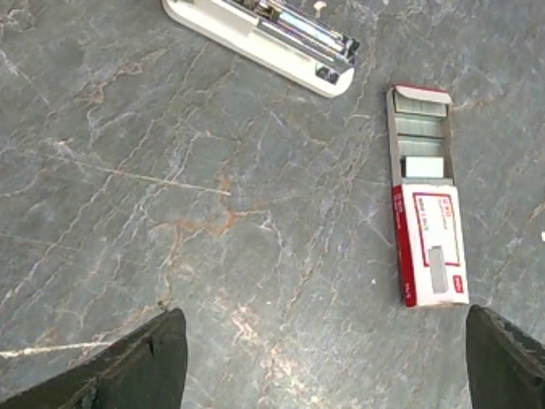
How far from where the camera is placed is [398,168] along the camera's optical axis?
0.355m

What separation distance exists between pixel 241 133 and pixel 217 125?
0.013m

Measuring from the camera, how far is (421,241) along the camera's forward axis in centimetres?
34.1

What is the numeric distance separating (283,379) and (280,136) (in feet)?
0.409

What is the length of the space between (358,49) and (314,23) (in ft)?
0.097

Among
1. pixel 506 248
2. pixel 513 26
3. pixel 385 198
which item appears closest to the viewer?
pixel 385 198

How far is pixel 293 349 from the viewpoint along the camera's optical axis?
0.318 meters

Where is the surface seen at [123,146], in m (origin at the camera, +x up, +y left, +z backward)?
(0.026, 0.068, -0.303)

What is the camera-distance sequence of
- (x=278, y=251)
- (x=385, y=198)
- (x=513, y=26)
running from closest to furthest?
1. (x=278, y=251)
2. (x=385, y=198)
3. (x=513, y=26)

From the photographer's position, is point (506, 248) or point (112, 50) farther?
point (506, 248)

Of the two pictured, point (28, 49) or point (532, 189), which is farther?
point (532, 189)

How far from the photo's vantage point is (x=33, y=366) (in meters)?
0.272

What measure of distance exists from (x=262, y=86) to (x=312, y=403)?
0.166m

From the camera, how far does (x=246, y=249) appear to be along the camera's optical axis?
31.8 cm

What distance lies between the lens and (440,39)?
15.43 inches

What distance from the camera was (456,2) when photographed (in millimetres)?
403

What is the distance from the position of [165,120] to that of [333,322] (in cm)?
13.2

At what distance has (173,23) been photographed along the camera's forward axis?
1.062 feet

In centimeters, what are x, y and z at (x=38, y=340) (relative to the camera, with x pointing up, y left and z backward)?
(-5.8, 9.8, -27.4)

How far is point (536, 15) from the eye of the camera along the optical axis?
430mm

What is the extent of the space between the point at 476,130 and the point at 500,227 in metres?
0.063

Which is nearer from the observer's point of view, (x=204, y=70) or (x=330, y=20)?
(x=204, y=70)

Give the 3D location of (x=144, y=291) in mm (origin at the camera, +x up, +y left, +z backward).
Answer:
(-40, 58, -295)
